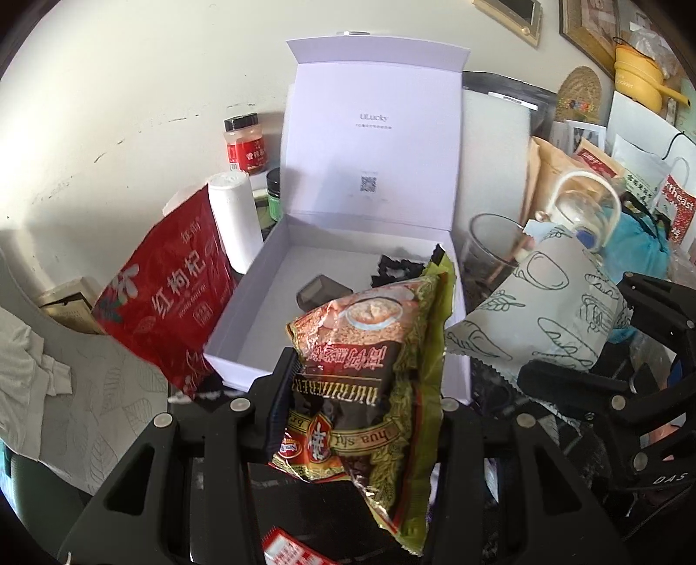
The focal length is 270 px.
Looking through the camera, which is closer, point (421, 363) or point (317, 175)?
point (421, 363)

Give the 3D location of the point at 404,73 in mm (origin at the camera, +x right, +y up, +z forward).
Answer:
(79, 271, 265)

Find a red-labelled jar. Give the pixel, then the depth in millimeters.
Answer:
[244, 146], 387 millimeters

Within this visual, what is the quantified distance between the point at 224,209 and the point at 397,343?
0.270 meters

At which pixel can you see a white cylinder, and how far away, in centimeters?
(235, 220), 29.1 centimeters

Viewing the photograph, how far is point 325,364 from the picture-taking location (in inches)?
3.42

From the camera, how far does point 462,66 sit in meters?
0.235

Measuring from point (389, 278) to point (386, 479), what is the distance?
27.5cm

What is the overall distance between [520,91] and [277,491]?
0.591 metres

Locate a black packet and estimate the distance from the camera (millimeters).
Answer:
[398,267], 343 millimeters

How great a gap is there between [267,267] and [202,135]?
0.317 metres

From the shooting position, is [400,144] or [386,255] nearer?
[400,144]

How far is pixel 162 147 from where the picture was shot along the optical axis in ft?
1.238

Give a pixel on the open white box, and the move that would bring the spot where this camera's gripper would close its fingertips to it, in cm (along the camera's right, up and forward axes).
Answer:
(257,313), offset (-10.1, -0.4, 16.9)

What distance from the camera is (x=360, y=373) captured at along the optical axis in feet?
0.250

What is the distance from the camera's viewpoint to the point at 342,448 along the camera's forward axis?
0.207ft

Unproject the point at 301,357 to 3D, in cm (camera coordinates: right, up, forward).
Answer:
(-1.6, -2.9, 9.7)

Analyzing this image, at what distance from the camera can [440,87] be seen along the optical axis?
264mm

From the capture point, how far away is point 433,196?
1.027 feet

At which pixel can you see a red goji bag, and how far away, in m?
(170, 300), 0.186 m

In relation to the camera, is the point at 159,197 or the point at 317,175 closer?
the point at 317,175

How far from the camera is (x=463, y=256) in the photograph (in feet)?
0.850
